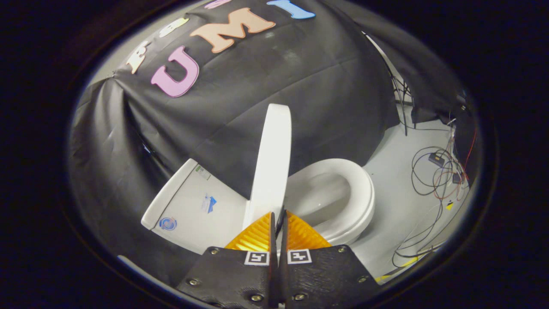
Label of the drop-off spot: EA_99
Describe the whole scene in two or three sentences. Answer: A wide round view shows a white toilet with its lid raised, surrounded by black sheeting with colourful letters on it. Tangled cables lie on the pale floor to the right. A black gripper with orange fingers and square black-and-white markers is at the bottom.
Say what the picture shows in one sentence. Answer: A gripper with orange fingers is held in front of a white toilet, with black sheeting behind it.
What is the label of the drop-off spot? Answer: The drop-off spot is labelled EA_99.
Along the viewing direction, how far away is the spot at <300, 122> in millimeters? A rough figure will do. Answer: 685 mm
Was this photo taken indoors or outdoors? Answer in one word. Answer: Indoors
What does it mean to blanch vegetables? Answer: Boil briefly, then cool in iced water.
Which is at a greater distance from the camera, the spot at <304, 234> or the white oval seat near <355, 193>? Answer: The white oval seat near <355, 193>
